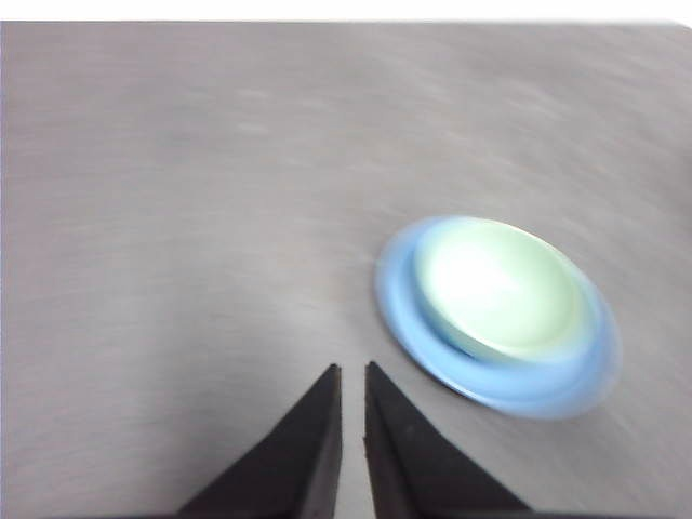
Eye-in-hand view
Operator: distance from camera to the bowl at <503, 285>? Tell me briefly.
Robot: Depth: 44.9 centimetres.
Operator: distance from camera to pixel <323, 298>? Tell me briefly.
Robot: Depth: 43.6 centimetres.
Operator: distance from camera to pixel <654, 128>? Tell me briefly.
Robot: Depth: 72.2 centimetres.
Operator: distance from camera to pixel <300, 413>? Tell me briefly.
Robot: Depth: 9.6 centimetres.
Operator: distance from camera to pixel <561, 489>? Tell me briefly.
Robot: Depth: 35.9 centimetres.
